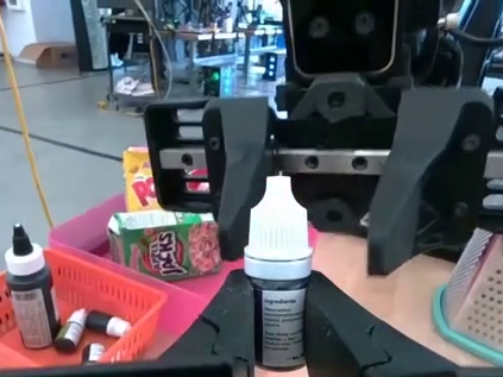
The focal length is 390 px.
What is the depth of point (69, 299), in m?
0.397
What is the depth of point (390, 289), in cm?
46.9
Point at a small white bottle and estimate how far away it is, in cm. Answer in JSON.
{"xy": [277, 250], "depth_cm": 9.4}
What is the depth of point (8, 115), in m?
3.727
